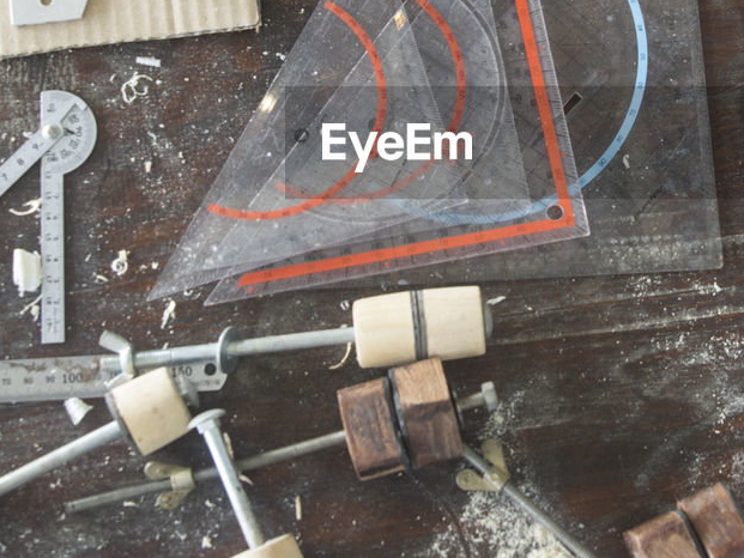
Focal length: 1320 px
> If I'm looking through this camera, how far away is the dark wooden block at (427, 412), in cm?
57.5cm.
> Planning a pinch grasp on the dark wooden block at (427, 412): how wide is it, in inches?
1.0in.
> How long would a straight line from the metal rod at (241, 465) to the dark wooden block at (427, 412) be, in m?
0.092m.
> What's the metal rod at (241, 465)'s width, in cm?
0.6cm.
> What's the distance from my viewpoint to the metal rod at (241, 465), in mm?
596mm.
